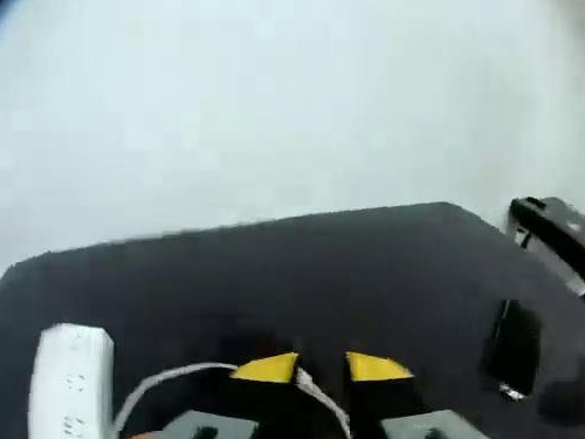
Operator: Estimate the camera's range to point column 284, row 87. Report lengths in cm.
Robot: 36.1 cm.
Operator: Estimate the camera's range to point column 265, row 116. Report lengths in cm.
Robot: 37.6 cm.
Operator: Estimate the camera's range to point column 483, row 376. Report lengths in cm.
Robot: 16.6 cm.
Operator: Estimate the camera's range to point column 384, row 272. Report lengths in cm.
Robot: 32.9 cm.
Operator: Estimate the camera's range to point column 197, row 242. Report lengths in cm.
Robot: 38.0 cm.
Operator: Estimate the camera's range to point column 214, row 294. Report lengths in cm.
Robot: 28.1 cm.
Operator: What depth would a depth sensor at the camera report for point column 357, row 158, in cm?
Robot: Roughly 46.1 cm.
